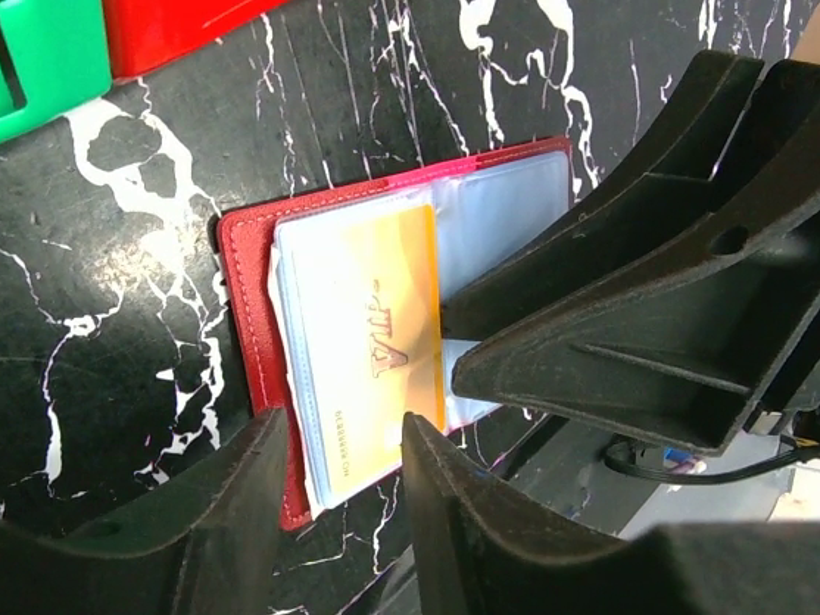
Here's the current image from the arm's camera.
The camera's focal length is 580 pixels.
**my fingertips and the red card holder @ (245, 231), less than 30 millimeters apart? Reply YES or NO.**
NO

